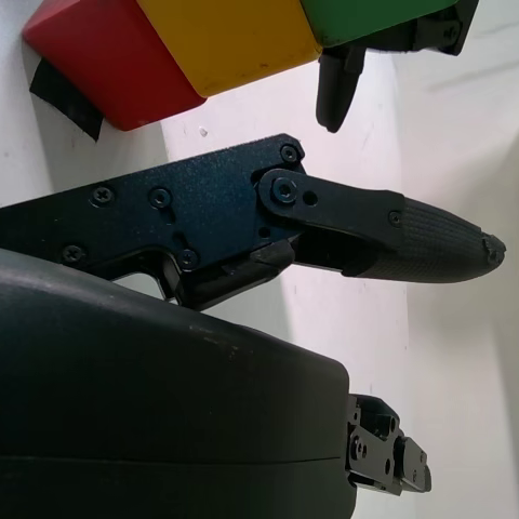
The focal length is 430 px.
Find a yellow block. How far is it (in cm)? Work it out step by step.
Pixel: (226, 43)
Opposite edges: (168, 48), (320, 48)
Size in the image = 320 - 168 = 152 px
True size ≈ 5.3 cm
Distance = focal length * true size / size in the image = 430 * 5.3 / 152 = 15.0 cm
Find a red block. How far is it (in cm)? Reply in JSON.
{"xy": [102, 42], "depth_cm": 14.5}
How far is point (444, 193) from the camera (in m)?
0.78
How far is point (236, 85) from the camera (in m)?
0.15
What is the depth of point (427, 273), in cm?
10.3
